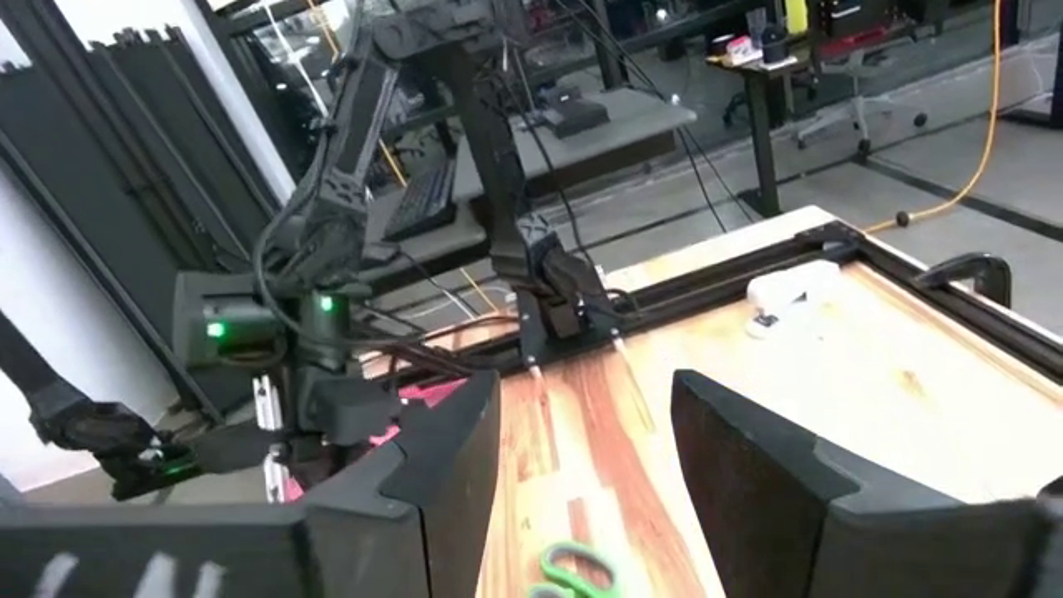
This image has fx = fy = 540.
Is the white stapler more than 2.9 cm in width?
yes
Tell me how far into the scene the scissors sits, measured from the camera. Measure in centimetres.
43.3 cm
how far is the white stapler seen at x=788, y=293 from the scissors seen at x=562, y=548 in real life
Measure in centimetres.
36.7 cm
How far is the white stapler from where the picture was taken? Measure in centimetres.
59.3 cm
